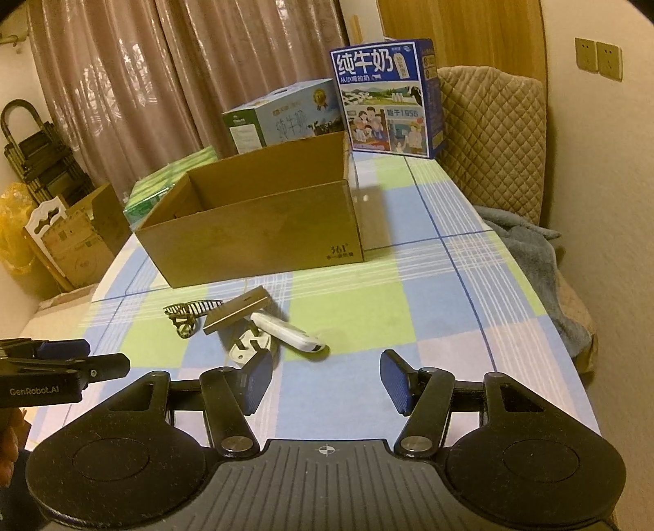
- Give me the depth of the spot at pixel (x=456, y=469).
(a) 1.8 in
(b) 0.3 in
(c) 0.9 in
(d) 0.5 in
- a
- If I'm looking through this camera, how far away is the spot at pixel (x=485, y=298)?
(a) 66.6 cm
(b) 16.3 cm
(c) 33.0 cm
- c
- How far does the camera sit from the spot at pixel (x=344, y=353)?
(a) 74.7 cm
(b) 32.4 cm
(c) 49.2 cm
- b
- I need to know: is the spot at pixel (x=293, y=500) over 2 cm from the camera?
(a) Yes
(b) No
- a
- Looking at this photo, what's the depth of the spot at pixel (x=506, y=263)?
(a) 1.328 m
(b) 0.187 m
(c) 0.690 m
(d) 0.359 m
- d
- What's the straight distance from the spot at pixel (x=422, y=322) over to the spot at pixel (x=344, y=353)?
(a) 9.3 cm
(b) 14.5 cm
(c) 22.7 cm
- a
